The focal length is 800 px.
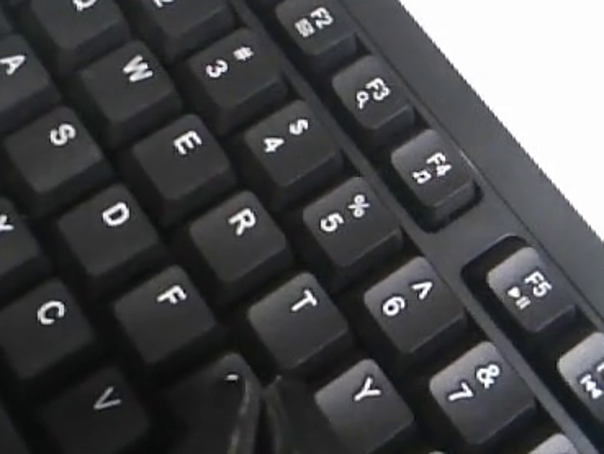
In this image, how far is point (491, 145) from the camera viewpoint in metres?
0.159

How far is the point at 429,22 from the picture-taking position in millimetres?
191

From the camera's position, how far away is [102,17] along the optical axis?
15.8 cm

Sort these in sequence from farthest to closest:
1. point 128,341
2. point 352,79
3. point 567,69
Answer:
point 567,69, point 352,79, point 128,341

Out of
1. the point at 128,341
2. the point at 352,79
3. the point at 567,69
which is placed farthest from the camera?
the point at 567,69

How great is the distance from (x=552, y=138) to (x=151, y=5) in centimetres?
9.2

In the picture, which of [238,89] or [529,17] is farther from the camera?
[529,17]

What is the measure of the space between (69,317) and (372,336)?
53mm

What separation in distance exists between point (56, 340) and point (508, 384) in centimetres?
7.8

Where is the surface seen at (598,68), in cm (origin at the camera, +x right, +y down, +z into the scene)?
(6.8, -3.6, 19.3)

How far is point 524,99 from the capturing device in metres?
0.187

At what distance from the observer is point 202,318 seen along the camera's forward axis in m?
0.140

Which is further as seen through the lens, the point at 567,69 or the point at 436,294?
the point at 567,69

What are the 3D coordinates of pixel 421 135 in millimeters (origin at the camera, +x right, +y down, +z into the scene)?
(22, -17, 155)

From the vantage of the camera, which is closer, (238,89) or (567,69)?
(238,89)

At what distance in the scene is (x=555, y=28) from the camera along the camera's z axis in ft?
0.639

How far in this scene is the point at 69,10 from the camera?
15.8 centimetres

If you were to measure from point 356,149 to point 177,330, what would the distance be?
49mm

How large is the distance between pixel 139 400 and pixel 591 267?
3.35 inches

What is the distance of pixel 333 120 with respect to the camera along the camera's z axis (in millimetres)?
158

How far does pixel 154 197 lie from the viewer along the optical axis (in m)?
0.148

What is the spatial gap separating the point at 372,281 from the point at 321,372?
1.9cm

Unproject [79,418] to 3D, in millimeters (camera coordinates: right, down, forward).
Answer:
(-38, 32, 133)
